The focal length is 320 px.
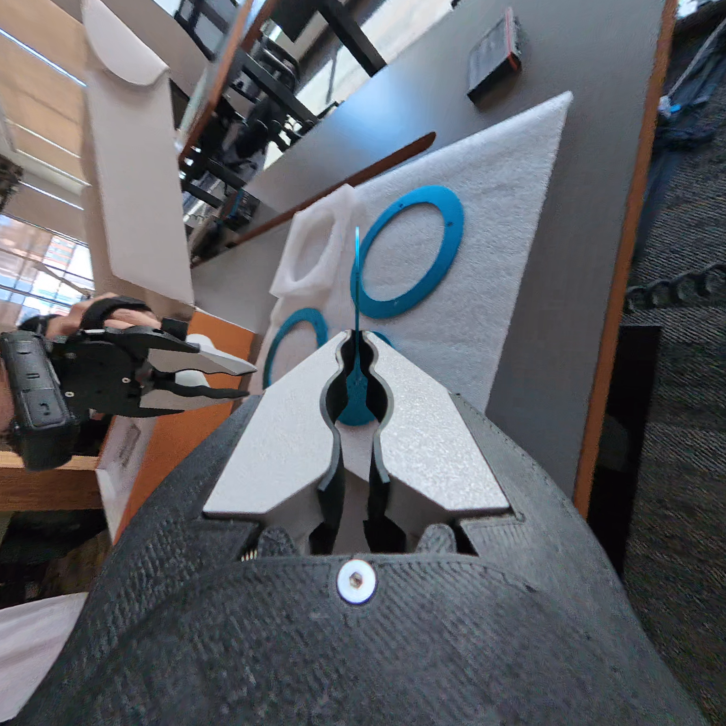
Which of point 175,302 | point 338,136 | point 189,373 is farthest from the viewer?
point 175,302

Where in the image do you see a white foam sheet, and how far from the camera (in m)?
(495, 212), 0.214 m

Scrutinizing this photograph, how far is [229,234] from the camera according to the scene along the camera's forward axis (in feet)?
2.361

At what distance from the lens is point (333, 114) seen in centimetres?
47.8

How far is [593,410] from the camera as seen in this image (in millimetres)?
152

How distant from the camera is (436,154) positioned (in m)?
0.273

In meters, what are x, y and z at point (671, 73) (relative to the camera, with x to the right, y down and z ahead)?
(0.780, -0.732, 0.795)

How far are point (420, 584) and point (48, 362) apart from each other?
0.312m

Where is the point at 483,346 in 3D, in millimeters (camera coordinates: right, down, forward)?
(74, -11, 194)

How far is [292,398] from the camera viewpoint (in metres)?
0.094

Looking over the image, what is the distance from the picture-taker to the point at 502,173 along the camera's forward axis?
0.717 ft

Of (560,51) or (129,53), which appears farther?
(129,53)

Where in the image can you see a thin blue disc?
[354,398]

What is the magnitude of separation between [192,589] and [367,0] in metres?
3.745

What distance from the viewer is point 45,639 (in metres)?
0.401

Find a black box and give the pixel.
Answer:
(493, 56)

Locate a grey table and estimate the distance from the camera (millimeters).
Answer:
(557, 351), 166 millimeters

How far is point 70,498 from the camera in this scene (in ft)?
6.827

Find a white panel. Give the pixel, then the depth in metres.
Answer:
[135,167], 0.358 metres

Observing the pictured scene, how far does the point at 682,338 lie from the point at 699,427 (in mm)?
182

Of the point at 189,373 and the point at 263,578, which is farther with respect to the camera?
the point at 189,373

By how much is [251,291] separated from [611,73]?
18.44 inches
